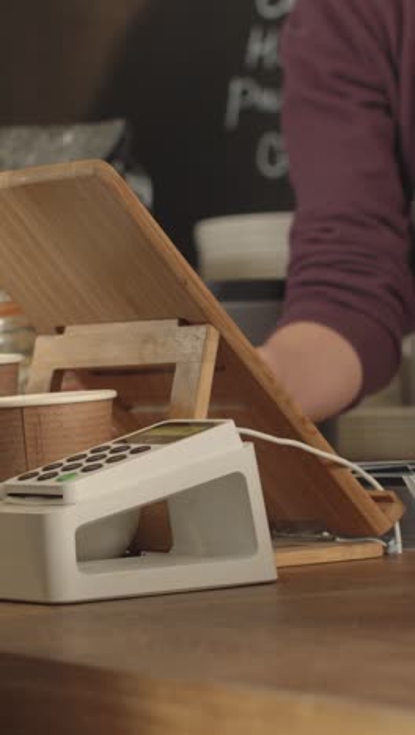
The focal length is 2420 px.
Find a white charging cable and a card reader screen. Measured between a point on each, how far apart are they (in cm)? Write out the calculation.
White charging cable: pixel (330, 459), depth ≈ 142.3 cm
Card reader screen: pixel (170, 432), depth ≈ 139.8 cm
Difference in the image plane ≈ 9.5 cm
Depth difference = 142.3 − 139.8 = 2.5 cm
Straight-line distance = √(difference in the image plane² + depth difference²) = √(9.5² + 2.5²) = 9.8 cm
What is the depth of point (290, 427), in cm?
142.9
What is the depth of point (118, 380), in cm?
152.4
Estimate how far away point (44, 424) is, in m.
1.424
